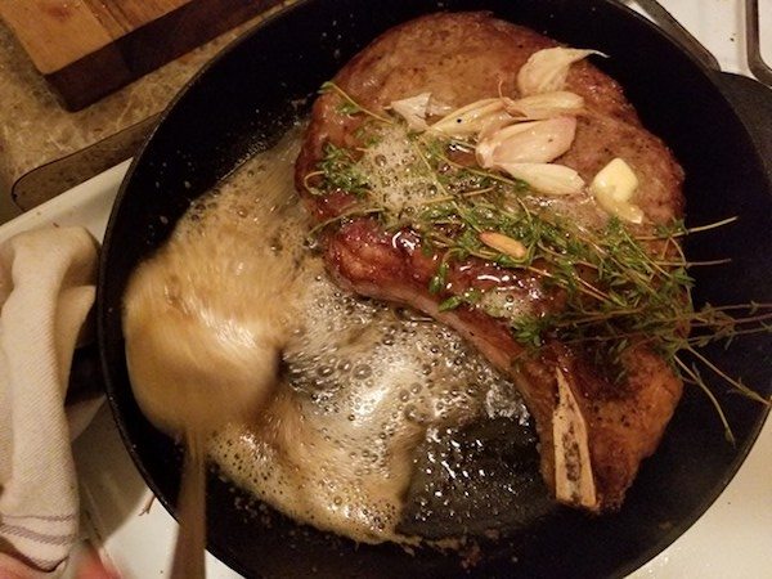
In person, which is bigger, the bone-in steak at (x=408, y=264) or the peeled garlic clove at (x=526, y=143)?
The bone-in steak
how wide would u say the peeled garlic clove at (x=526, y=143) is
(Unit: inches)
About 0.7 inches
Can I get the width of the bone-in steak at (x=408, y=264) in inches?
About 5.7 inches
Tell me how far into the scene the bone-in steak at (x=408, y=264) sits, measured from the camera. (Unit: inches)
About 22.5 inches
